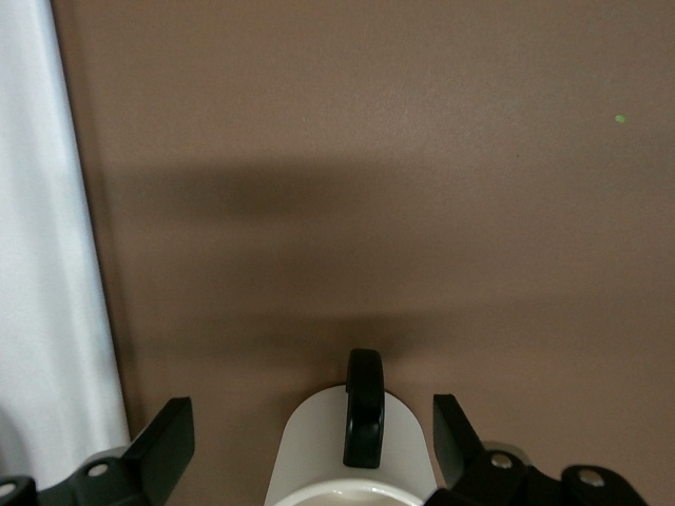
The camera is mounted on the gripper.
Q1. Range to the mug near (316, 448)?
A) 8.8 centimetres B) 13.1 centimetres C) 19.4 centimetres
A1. C

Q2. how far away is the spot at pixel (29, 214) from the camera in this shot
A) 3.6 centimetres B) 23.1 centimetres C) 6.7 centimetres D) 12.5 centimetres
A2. B

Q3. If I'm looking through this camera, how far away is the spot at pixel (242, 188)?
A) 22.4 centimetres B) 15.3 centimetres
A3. A

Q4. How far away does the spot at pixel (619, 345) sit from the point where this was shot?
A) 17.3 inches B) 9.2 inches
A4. B

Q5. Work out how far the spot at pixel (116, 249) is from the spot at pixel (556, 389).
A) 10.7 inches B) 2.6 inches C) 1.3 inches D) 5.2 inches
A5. A

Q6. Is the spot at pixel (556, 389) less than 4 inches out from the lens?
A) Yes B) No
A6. B

